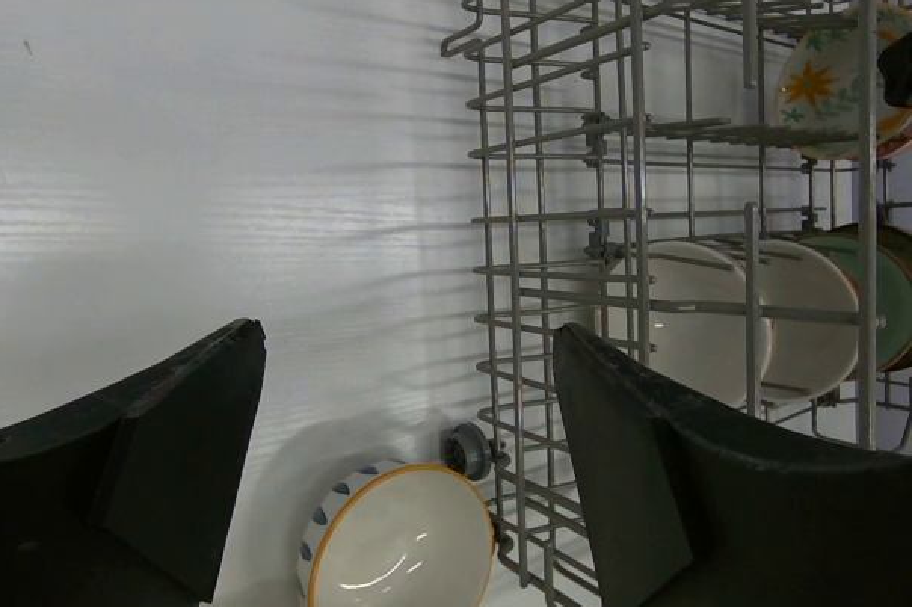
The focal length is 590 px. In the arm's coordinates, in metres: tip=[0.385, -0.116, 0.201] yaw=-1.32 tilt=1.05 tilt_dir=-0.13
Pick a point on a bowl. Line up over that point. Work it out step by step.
Bowl: pixel (400, 542)
Going straight down, the gripper lands at: (227, 313)
Offset right in the image ≈ 0.096 m
Offset up in the image ≈ -0.135 m
Image right, in the arm's axes = (cos(yaw), sin(yaw)) = (cos(-1.32), sin(-1.32)) = (0.248, -0.969)
Image up, in the arm's axes = (-sin(yaw), cos(yaw)) = (0.969, 0.248)
Move = offset right × image right + offset up × image up = 0.096 × (0.248, -0.969) + (-0.135) × (0.969, 0.248) = (-0.107, -0.127) m
New position = tip + move = (0.385, -0.116) + (-0.107, -0.127) = (0.278, -0.243) m
Distance to move = √((-0.107)² + (-0.127)²) = 0.166 m
Lined up before moving (within 0.02 m)? 0.166 ≥ 0.02, so no
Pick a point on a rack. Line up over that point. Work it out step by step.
Rack: pixel (538, 53)
Going straight down, the gripper lands at: (227, 313)
Offset right in the image ≈ 0.187 m
Offset up in the image ≈ 0.167 m
Image right, in the arm's axes = (cos(yaw), sin(yaw)) = (cos(-1.32), sin(-1.32)) = (0.248, -0.969)
Image up, in the arm's axes = (-sin(yaw), cos(yaw)) = (0.969, 0.248)
Move = offset right × image right + offset up × image up = 0.187 × (0.248, -0.969) + 0.167 × (0.969, 0.248) = (0.208, -0.140) m
New position = tip + move = (0.385, -0.116) + (0.208, -0.140) = (0.593, -0.256) m
Distance to move = √(0.208² + (-0.140)²) = 0.251 m
Lined up before moving (within 0.02 m)? 0.251 ≥ 0.02, so no
